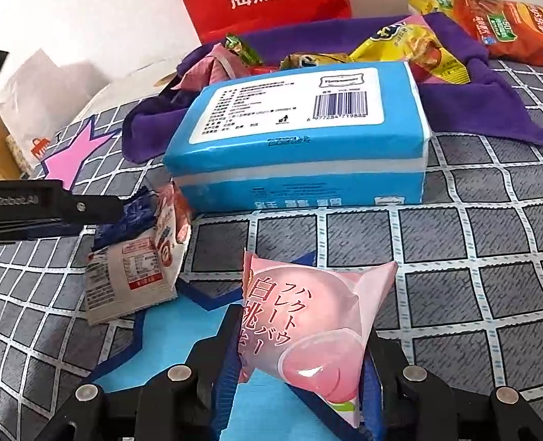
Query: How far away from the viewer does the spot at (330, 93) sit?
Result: 17.2 cm
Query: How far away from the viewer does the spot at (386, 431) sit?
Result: 5.8 cm
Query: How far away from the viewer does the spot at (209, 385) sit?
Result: 7.1 cm
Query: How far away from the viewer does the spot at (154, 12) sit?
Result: 47.2 cm
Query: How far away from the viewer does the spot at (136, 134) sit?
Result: 28.6 cm
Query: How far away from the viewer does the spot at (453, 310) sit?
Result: 13.1 cm
